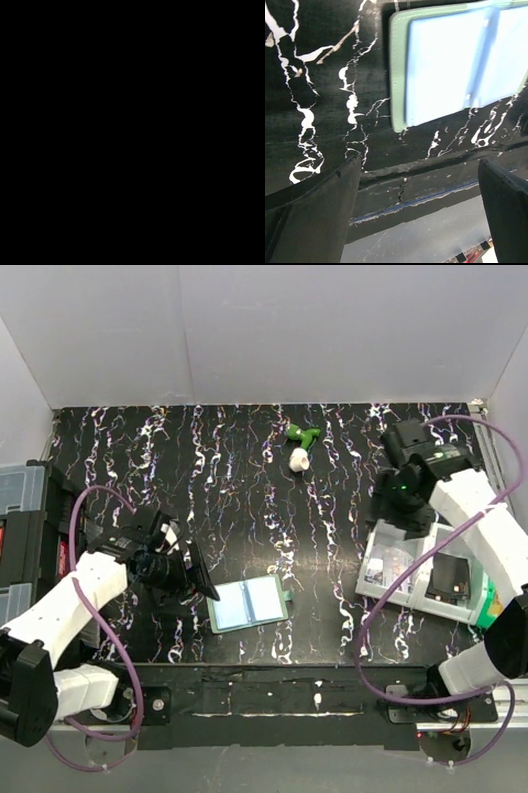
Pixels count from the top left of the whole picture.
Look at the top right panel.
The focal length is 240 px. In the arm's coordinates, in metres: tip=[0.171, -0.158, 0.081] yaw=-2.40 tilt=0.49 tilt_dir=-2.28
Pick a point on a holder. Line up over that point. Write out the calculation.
Holder: at (468, 55)
Where the gripper would land: (378, 100)
Error right in the image: about 0.078 m
Error up in the image: about 0.023 m
Image right, in the arm's axes = (cos(yaw), sin(yaw)) = (cos(-2.40), sin(-2.40)) = (-0.737, -0.675)
Image up, in the arm's axes = (-sin(yaw), cos(yaw)) = (0.675, -0.737)
Move = error right * image right + error up * image up = 0.078 * (-0.737, -0.675) + 0.023 * (0.675, -0.737) = (-0.042, -0.070) m
Goal = tip + move = (0.171, -0.158) + (-0.042, -0.070) = (0.129, -0.228) m
Distance to move = sqrt((-0.042)^2 + (-0.070)^2) = 0.082 m
Lined up before moving (within 0.02 m)? 0.082 >= 0.02, so no
